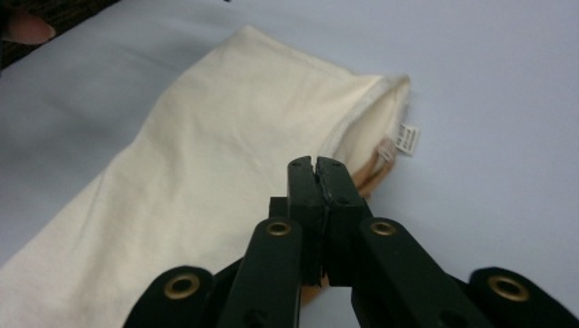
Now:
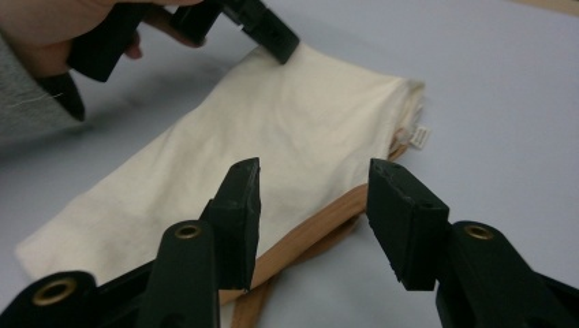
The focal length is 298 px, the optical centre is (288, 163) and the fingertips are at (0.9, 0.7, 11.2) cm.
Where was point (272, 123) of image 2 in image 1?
[227, 142]
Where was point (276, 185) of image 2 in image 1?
[237, 230]
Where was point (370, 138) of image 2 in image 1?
[349, 150]
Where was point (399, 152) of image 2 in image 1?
[385, 170]
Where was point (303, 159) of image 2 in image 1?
[268, 184]
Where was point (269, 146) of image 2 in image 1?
[225, 175]
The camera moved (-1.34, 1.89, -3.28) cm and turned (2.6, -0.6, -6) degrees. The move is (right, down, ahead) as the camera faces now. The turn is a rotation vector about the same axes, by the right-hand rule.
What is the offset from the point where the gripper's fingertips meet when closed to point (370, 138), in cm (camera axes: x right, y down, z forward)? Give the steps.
Same point in image 1: (349, 150)
Lens distortion: small
Corrected for the turn = (349, 150) rotated by (-2.6, 0.6, 6) degrees = (353, 170)
Disparity in y = 170 - 138 = 32 px
Pixels from centre = 170 - 163 = 7 px
Depth = (focal length · move down - pixels from centre · move ahead) / disparity = (298 · 1.89 - 7 · (-3.28)) / 32 = (563.22 - (-22.96)) / 32 = 586.18 / 32 = 18.3 cm
Right of the camera = (x - centre x) · depth / focal length = (370 - 288) · 18.3 / 298 = 5.0 cm
Down from the camera = (y - centre y) · depth / focal length = (138 - 163) · 18.3 / 298 = -1.5 cm
Offset = (right, down, depth) - fingertips = (5.0, -1.5, 18.3) - (0.9, 0.7, 11.2) = (4.1, -2.2, 7.1) cm
Is that point where the fingertips would close? no
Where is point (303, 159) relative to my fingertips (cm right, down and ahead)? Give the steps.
Same point in image 1: (268, 184)
Lens distortion: small
Corrected for the turn = (268, 184) rotated by (-2.6, 0.6, 6) degrees = (268, 196)
Disparity in y = 196 - 159 = 37 px
Pixels from centre = 196 - 163 = 33 px
Depth = (focal length · move down - pixels from centre · move ahead) / disparity = (298 · 1.89 - 33 · (-3.28)) / 37 = (563.22 - (-108.24)) / 37 = 671.46 / 37 = 18.1 cm
Right of the camera = (x - centre x) · depth / focal length = (303 - 288) · 18.1 / 298 = 0.9 cm
Down from the camera = (y - centre y) · depth / focal length = (159 - 163) · 18.1 / 298 = -0.2 cm
Offset = (right, down, depth) - fingertips = (0.9, -0.2, 18.1) - (0.9, 0.7, 11.2) = (0.0, -0.9, 6.9) cm
Is that point where the fingertips would close? no
